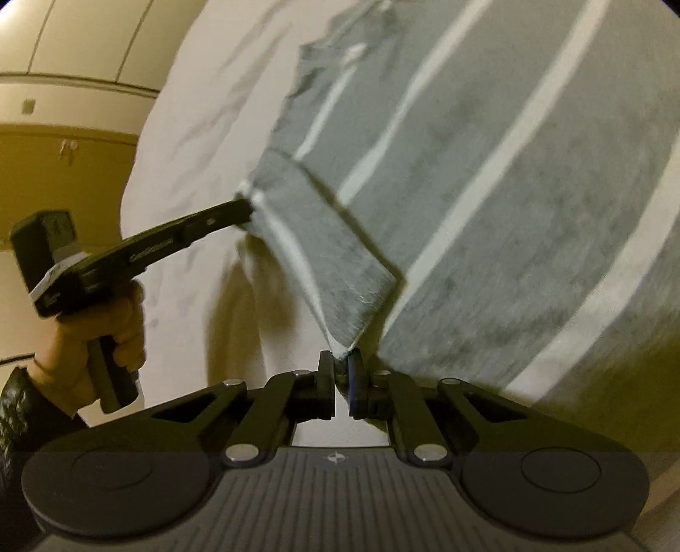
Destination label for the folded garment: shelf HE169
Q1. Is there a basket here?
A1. No, no basket

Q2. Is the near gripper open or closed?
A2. Closed, pinching fabric

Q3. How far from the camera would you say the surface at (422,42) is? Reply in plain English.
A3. I'd say 5.3 inches.

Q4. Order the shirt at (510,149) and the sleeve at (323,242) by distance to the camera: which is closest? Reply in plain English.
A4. Should be the shirt.

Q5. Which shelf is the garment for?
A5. The garment should go to shelf HE169.

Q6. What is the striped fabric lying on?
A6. A pale cloth-covered surface

